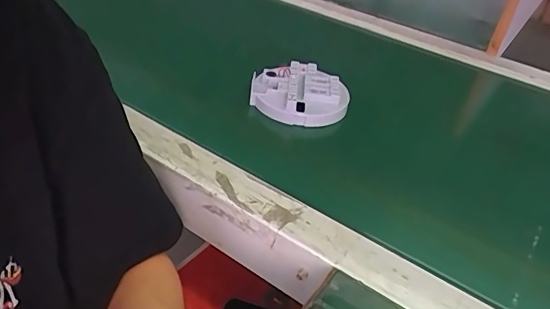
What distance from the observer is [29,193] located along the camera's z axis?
0.747 feet

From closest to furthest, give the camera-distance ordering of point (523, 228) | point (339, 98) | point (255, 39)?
point (339, 98), point (523, 228), point (255, 39)

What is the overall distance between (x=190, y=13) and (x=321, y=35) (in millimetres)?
579

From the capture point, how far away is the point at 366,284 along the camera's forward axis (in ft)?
0.979

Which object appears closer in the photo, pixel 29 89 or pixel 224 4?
pixel 29 89

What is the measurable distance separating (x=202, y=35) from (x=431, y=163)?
799 millimetres

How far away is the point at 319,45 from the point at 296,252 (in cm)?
76.6

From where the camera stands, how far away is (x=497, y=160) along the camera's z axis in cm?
79.7

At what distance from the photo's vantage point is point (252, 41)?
123.5 centimetres

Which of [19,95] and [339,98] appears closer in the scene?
[19,95]

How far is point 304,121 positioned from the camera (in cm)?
45.0

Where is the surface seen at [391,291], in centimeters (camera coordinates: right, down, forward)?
(7.6, 9.0, 29.5)

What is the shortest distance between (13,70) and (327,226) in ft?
0.738

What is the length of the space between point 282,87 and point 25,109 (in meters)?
0.291

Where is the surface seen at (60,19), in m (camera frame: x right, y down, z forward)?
(-0.113, -0.071, 0.237)

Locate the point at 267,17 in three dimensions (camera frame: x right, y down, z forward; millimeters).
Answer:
(-19, -361, 1183)

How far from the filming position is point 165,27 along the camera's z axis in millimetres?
1441

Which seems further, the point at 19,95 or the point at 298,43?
the point at 298,43

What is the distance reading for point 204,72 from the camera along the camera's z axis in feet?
4.509

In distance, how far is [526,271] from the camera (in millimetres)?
1051

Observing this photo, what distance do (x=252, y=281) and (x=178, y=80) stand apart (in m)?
0.970

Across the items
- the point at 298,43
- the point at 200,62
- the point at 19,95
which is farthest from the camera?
the point at 200,62

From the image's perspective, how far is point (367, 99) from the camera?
0.924 meters
